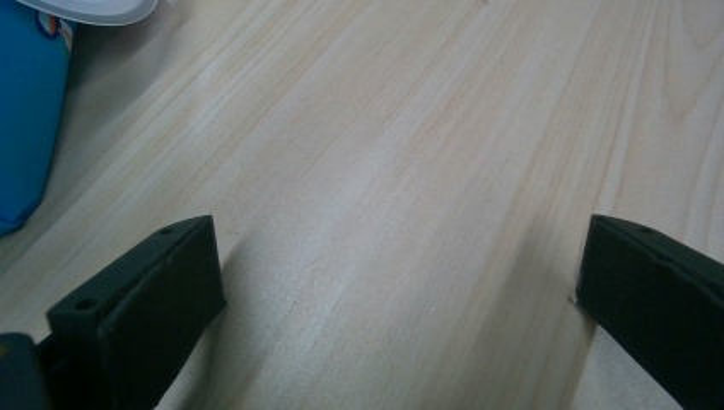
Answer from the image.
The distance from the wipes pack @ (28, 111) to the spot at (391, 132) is 4.0in.
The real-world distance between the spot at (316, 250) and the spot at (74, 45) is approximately 4.9in.
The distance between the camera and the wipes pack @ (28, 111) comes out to 3.9in.
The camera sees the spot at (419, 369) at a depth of 3.5in.
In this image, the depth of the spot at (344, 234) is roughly 4.1in.
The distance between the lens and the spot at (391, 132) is 4.8in.
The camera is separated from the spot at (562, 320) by 3.8in.
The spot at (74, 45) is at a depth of 5.4in.
